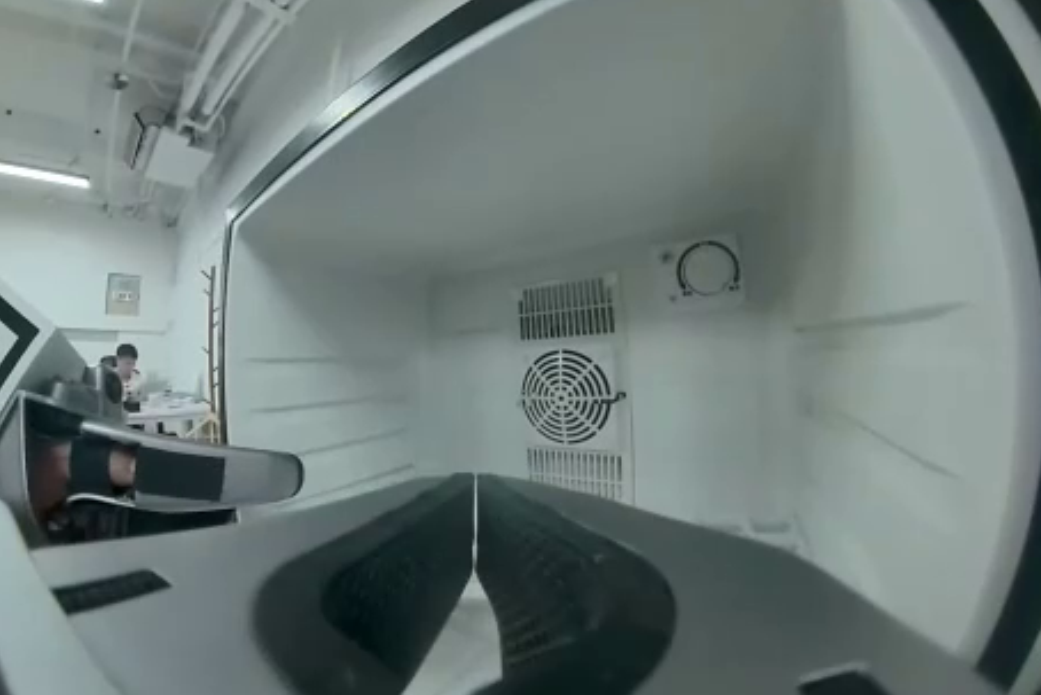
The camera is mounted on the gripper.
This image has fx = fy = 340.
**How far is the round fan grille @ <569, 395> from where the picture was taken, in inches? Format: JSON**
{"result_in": 10.9}

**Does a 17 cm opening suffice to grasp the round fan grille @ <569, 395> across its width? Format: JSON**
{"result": true}

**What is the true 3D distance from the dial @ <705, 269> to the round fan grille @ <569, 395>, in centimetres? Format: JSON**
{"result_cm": 14.5}

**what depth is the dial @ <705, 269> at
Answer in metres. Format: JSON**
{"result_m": 0.230}

